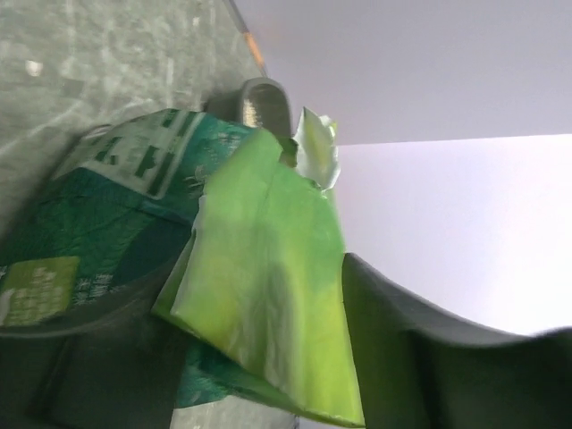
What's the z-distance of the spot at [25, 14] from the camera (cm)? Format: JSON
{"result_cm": 21.5}
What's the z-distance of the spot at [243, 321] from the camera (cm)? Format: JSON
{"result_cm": 12.7}
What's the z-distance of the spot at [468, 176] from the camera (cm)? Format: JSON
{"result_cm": 92.0}
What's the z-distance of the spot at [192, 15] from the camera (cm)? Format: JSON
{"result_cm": 41.5}
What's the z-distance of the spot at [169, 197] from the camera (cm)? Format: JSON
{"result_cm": 19.4}
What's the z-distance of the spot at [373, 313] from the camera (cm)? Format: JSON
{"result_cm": 9.7}
